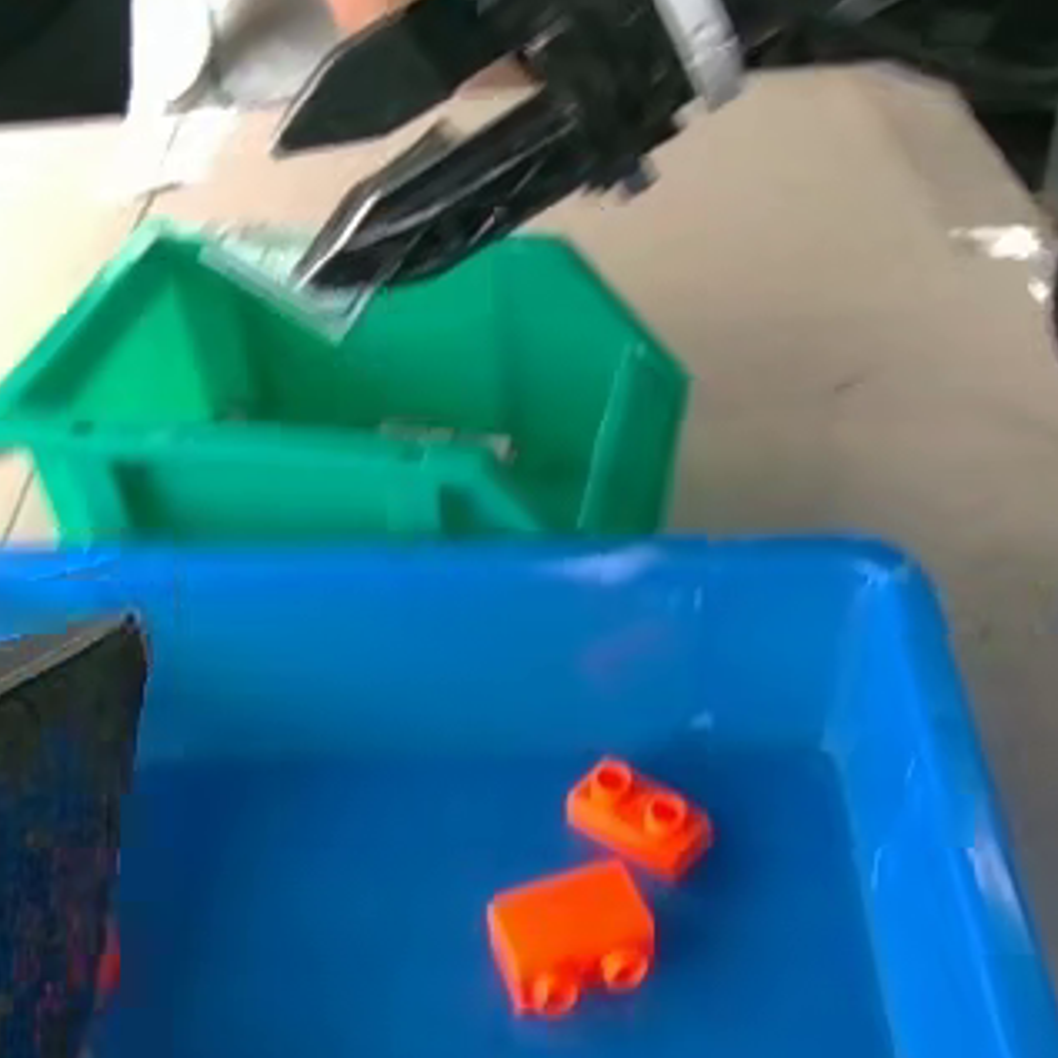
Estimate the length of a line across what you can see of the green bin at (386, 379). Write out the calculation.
Physical span ≈ 18.9 cm
Endpoints: (0, 385), (681, 375)
Span in the image = √((681 − 0)² + (385 − 375)²) = 681 px
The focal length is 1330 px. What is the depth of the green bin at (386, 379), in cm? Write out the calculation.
Depth = focal length × physical span ÷ span in the image = 1330 × 18.9 ÷ 681 = 36.9 cm
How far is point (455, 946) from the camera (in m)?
0.28
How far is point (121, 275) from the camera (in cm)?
38.1
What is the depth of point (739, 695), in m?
0.30
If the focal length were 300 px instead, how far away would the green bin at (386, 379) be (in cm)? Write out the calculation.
Depth = focal length × physical span ÷ span in the image = 300 × 18.9 ÷ 681 = 8.3 cm
